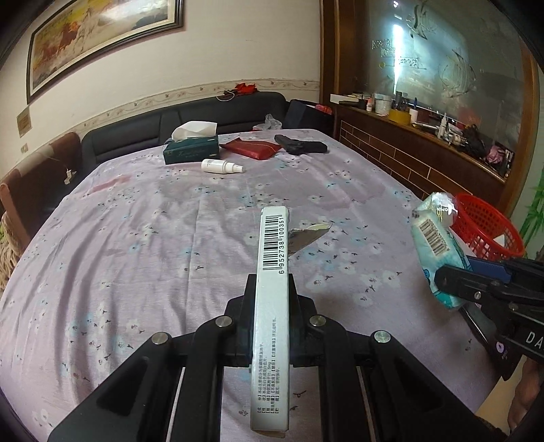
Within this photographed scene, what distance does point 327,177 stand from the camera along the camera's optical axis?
404 millimetres

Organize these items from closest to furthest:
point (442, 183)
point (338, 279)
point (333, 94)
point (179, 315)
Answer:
1. point (179, 315)
2. point (338, 279)
3. point (442, 183)
4. point (333, 94)

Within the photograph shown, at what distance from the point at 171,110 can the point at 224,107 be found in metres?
0.419

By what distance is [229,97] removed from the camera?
4.446 ft

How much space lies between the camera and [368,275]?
0.711ft

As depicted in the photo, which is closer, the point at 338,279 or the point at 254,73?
the point at 338,279

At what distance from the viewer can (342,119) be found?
3.852ft

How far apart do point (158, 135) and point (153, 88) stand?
50.0 cm

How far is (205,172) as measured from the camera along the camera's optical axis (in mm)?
435

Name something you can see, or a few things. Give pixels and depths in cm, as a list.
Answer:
- thin cardboard box (272, 306): 8.0 cm

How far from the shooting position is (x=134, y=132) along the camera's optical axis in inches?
48.43

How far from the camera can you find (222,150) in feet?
1.810

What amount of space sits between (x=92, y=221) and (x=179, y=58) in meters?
1.651

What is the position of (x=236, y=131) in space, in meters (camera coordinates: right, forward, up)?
(-0.251, 1.391, 0.685)

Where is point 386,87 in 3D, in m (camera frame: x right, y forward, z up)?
(0.666, 0.868, 0.796)

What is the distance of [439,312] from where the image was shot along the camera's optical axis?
164mm

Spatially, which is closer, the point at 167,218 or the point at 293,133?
the point at 167,218

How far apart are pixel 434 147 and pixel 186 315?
2.858ft
